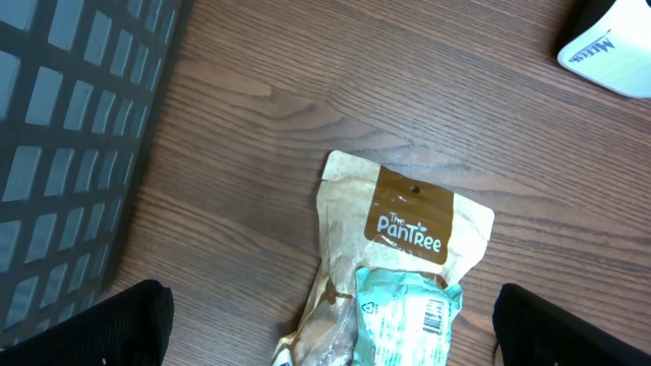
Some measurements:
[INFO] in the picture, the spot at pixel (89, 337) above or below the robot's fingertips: below
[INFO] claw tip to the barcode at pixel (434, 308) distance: 17.2 cm
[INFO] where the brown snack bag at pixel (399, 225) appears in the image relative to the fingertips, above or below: above
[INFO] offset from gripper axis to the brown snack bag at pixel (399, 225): right: 5.7 cm / down: 7.0 cm
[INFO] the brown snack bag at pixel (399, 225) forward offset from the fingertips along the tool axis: 14.6 cm
